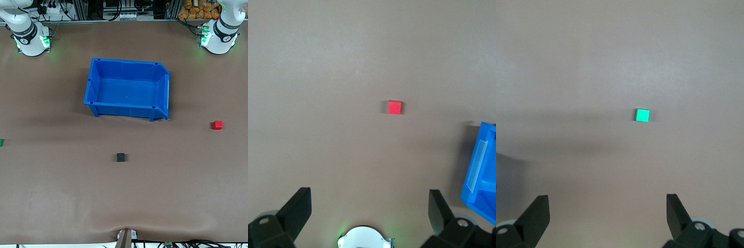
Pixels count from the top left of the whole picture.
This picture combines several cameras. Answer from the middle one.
Which is the closer of the two, the red cube at [394, 107] or point [354, 207]?
red cube at [394, 107]
Would you say point [303, 35] sits under 30 centimetres away from the camera?
Nope
Find the depth of point [434, 89]. (in centimeters) No need to be exact.
56
What depth does the camera see point [260, 55] at (centimeters)? No need to be exact.
59
What's the distance between point [421, 163] and the red cube at [394, 107] (centimeters)? No need to be exact.
20
